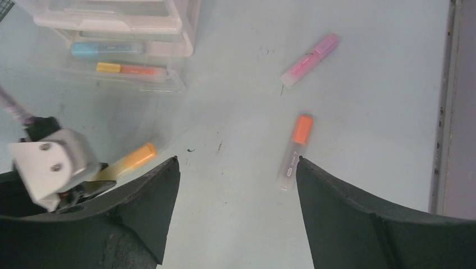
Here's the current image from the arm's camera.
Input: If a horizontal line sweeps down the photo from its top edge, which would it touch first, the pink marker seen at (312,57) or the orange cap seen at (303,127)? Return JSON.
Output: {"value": "the pink marker"}
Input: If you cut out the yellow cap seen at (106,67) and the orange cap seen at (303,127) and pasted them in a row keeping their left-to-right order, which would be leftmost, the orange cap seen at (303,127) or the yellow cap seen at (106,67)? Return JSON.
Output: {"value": "the yellow cap"}
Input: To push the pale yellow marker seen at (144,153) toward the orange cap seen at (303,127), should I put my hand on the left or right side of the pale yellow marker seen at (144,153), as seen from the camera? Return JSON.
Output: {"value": "left"}
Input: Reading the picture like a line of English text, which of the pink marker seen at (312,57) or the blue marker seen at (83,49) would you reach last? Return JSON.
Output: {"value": "the pink marker"}
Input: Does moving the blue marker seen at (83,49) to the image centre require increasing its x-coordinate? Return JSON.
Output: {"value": "yes"}
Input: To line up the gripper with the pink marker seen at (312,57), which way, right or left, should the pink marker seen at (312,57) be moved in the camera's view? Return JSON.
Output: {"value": "left"}
